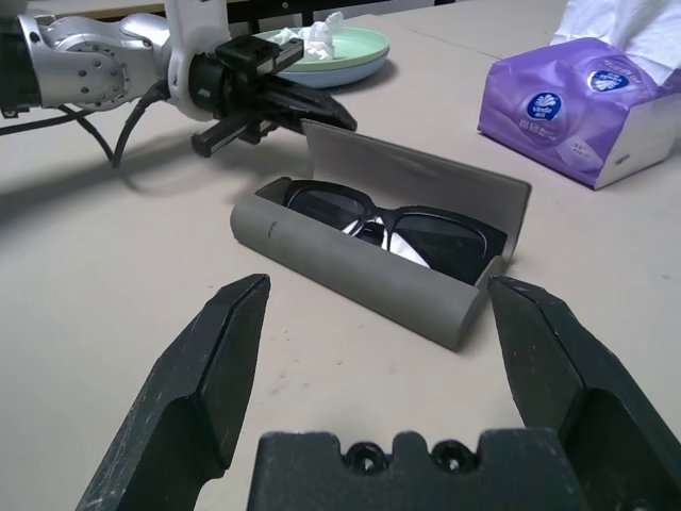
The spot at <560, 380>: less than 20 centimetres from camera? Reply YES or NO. YES.
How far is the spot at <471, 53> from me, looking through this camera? 58.1 centimetres.
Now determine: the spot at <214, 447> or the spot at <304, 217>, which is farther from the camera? The spot at <304, 217>.
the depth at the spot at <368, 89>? 48.0 centimetres.
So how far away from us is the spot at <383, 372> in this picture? 19.5 centimetres.
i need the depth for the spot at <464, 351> 20.3 centimetres.
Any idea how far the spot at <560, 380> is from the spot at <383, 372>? 11.6 centimetres.
